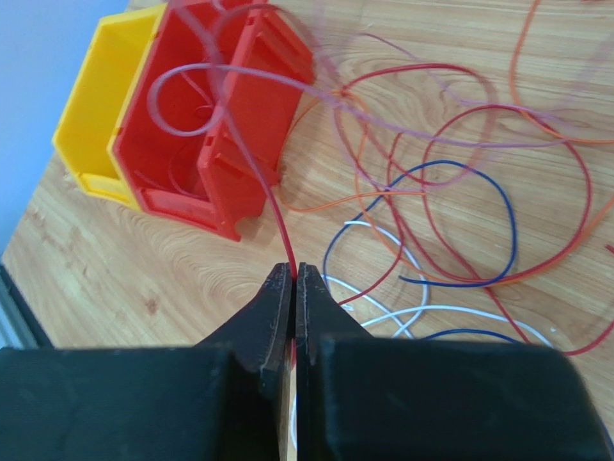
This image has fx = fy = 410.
am i right that point column 96, row 236 is further from camera than point column 443, row 132
Return a boolean.
=> true
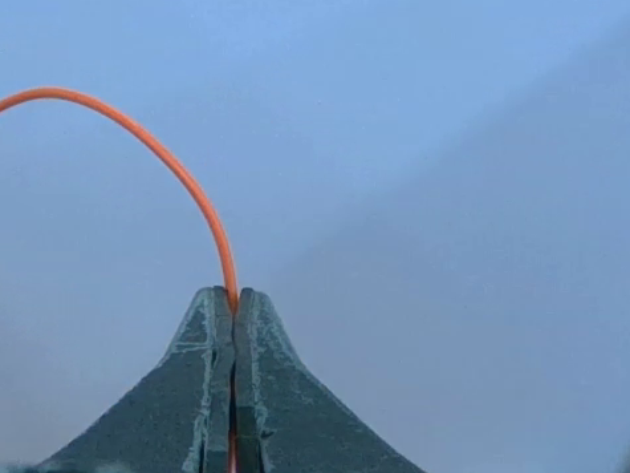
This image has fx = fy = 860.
am i right that point column 260, row 80 is further from camera than point column 204, row 469
Return a boolean.
=> true
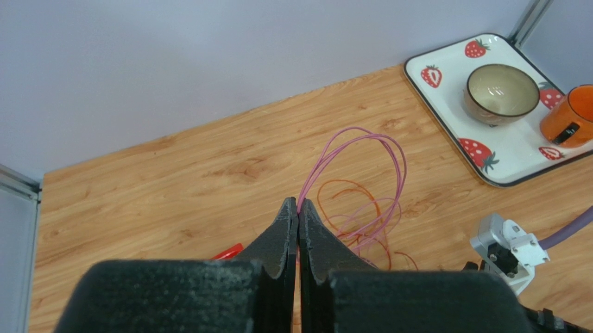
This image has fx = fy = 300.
am i right that point column 11, row 120 is further from camera than point column 40, row 212
Return a boolean.
=> false
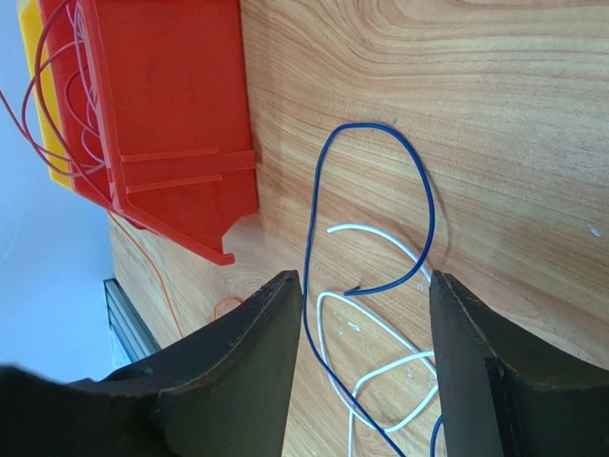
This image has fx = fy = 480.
am i right that point column 50, row 265 is further from camera than point column 273, row 292
Return a boolean.
=> true
